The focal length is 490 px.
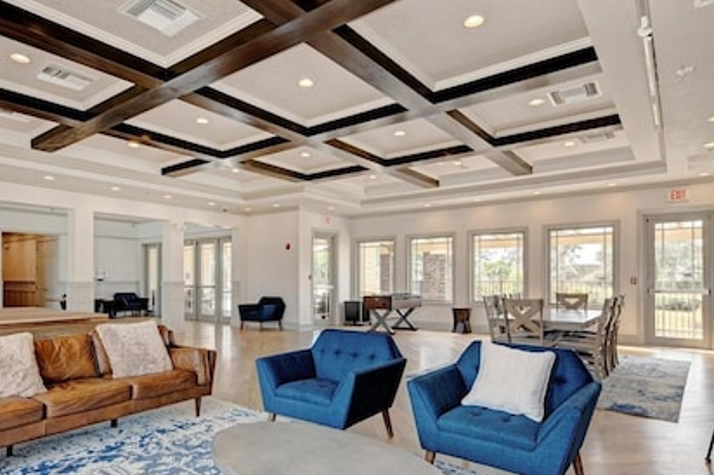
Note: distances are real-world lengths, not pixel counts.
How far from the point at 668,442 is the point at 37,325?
6.06 metres

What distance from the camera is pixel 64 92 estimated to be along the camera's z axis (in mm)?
4938

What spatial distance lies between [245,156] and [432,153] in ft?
9.25

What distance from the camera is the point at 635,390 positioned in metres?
5.43

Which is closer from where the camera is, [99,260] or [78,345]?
[78,345]

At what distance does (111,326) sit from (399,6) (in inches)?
140

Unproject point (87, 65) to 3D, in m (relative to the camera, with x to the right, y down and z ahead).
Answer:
(-2.25, -1.42, 4.01)

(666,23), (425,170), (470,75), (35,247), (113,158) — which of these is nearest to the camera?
(666,23)

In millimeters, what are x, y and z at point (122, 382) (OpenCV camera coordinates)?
(-1890, 1165, 3702)

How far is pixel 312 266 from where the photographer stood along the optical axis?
11298mm

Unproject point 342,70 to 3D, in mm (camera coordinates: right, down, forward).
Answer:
(-160, -1561, 4727)

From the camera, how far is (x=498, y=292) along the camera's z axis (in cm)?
1053

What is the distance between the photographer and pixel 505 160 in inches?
299

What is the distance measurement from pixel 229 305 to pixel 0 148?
259 inches

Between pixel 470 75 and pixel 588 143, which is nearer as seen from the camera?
pixel 470 75

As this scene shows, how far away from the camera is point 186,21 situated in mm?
3711

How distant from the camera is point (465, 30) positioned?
4031mm

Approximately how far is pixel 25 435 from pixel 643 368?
703 centimetres

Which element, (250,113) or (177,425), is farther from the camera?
(250,113)

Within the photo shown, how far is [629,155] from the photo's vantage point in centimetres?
761

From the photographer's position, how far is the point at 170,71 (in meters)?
4.35

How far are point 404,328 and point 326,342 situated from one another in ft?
23.5

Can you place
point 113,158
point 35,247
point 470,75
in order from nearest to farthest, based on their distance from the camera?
point 470,75, point 113,158, point 35,247
